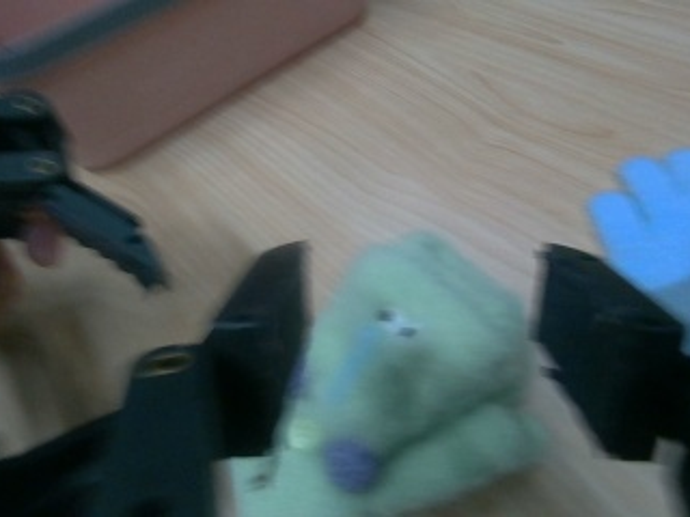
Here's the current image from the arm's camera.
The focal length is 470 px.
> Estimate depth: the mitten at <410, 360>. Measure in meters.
0.148 meters
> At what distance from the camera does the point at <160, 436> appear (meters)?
0.056 meters
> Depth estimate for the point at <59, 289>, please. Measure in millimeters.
263 millimeters
